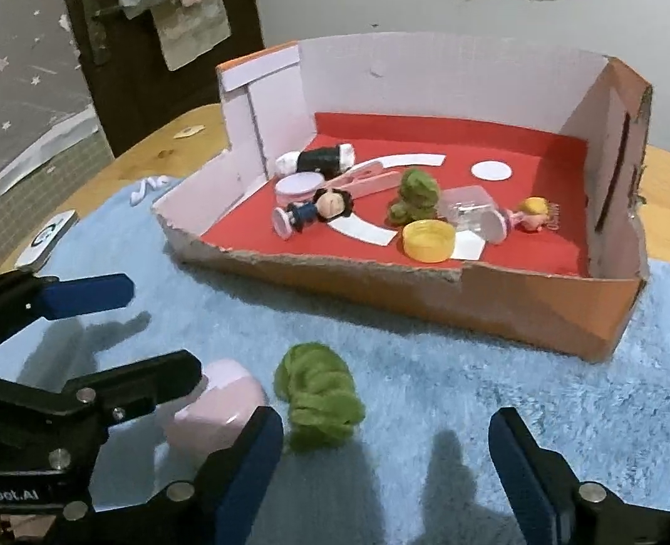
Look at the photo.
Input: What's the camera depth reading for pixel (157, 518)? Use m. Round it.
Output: 0.06
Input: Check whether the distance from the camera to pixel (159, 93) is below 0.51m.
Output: No
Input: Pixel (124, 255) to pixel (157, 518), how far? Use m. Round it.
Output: 0.29
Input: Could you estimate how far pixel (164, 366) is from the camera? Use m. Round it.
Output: 0.13
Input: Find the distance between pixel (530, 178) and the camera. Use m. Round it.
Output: 0.27
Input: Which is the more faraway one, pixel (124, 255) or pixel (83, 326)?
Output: pixel (124, 255)
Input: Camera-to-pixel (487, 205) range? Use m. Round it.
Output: 0.23
